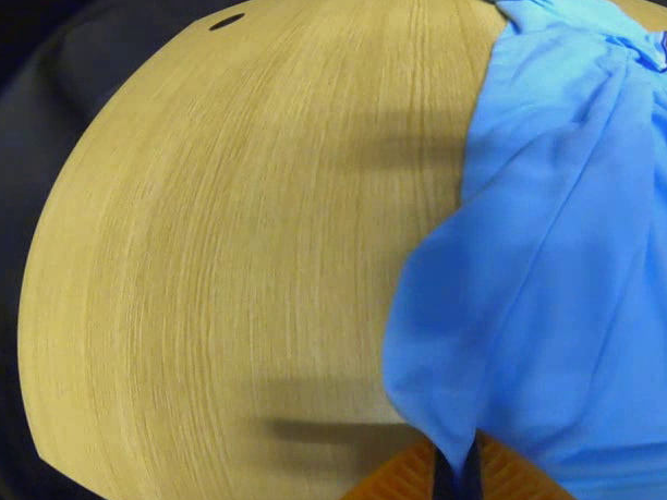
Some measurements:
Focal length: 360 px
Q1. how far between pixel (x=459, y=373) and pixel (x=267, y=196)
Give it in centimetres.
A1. Around 14.7 cm.

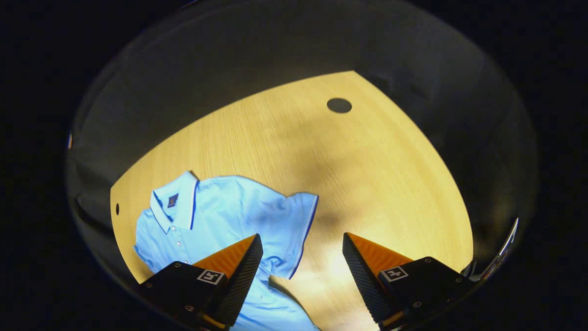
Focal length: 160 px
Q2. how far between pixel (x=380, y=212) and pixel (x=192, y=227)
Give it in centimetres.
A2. Around 32.9 cm.

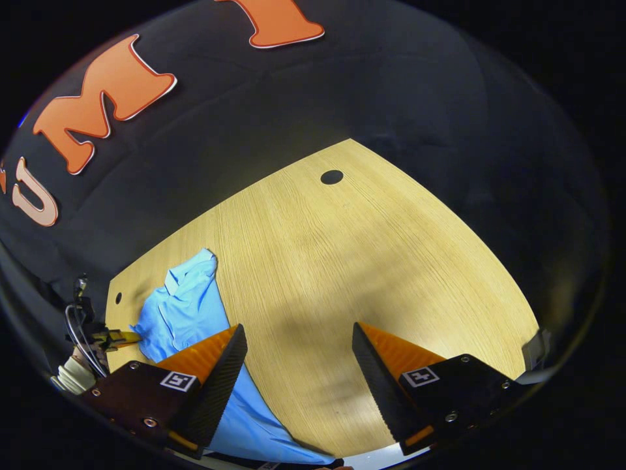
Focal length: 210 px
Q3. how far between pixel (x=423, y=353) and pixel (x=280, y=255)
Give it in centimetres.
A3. Around 32.4 cm.

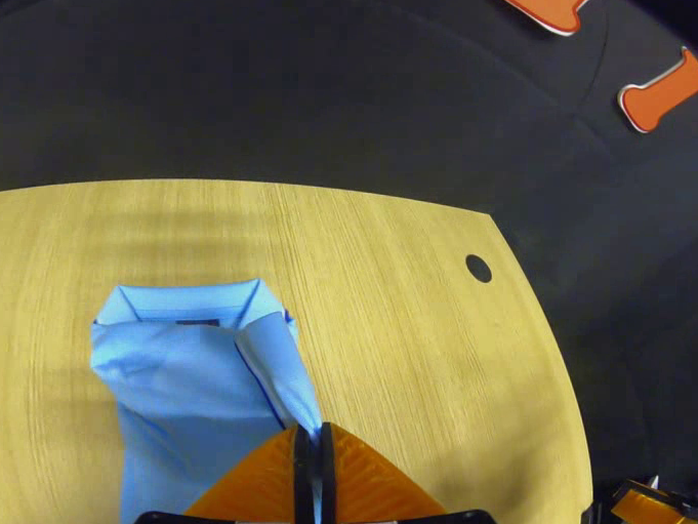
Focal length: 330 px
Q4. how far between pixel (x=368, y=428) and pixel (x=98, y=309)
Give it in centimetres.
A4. Around 28.8 cm.

